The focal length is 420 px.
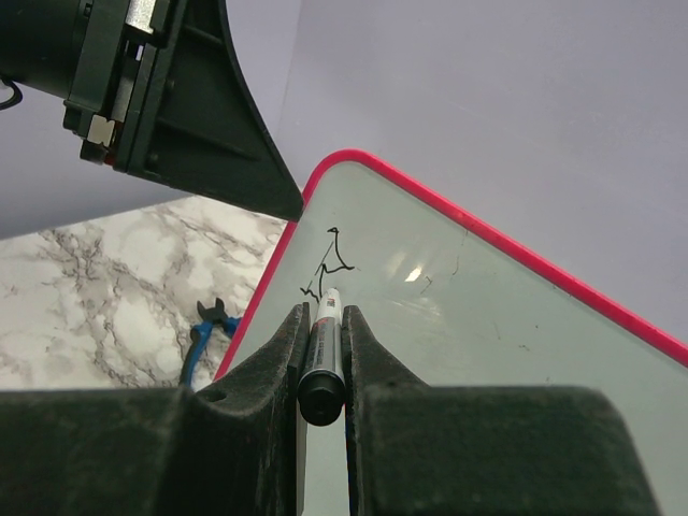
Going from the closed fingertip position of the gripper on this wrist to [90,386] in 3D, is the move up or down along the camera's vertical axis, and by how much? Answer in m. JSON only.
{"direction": "down", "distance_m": 0.091}

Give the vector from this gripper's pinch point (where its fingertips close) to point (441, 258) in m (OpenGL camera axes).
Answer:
(0.048, 0.021, -0.040)

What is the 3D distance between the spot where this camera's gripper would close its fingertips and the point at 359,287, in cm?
6.3

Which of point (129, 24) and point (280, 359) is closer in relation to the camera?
point (280, 359)

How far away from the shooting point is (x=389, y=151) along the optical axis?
64.3cm

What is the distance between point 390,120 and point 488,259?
49.5 cm

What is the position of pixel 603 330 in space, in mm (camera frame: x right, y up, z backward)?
(97, -26, -158)

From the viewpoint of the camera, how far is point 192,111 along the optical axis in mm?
175

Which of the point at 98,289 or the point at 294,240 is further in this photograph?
the point at 98,289

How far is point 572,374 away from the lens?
165 millimetres

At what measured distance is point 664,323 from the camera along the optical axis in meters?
0.482

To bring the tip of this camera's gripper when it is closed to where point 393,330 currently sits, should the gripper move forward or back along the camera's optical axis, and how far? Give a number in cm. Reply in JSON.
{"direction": "forward", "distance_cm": 5.3}

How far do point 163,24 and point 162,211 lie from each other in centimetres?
48.2

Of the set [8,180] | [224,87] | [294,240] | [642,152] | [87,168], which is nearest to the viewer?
[224,87]

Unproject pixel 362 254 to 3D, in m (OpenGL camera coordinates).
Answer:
(0.008, 0.003, -0.209)

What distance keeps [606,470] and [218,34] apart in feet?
0.621

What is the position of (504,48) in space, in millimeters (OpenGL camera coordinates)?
(191, 257, -506)

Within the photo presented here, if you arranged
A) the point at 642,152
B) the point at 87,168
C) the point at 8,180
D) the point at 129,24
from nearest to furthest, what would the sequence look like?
the point at 129,24 → the point at 642,152 → the point at 8,180 → the point at 87,168

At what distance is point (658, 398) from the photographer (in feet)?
0.494

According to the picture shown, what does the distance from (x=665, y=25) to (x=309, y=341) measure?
1.666 ft

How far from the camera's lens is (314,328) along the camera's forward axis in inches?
5.20

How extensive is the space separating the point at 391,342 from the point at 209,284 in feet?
1.173

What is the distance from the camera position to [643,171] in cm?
45.4

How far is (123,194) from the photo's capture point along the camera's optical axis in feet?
1.975

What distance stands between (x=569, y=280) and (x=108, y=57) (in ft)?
0.615

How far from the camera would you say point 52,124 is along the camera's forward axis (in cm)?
48.4

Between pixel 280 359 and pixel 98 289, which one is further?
pixel 98 289
